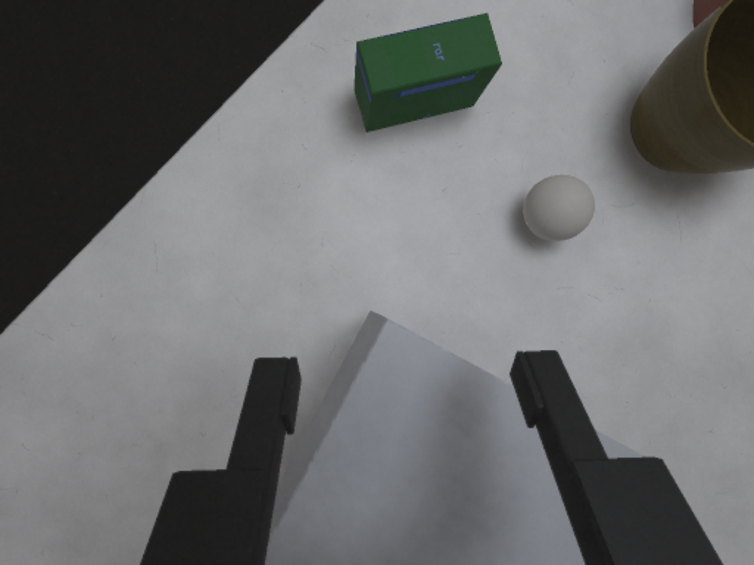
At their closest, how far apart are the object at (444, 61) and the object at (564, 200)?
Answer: 64 millimetres
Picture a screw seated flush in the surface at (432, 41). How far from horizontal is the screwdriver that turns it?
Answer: 90 degrees
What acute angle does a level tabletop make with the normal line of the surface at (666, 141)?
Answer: 12 degrees
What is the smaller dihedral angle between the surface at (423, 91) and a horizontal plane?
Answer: 90 degrees
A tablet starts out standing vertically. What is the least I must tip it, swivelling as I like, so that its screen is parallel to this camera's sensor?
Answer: 85 degrees
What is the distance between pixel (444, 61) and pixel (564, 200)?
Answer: 101 millimetres
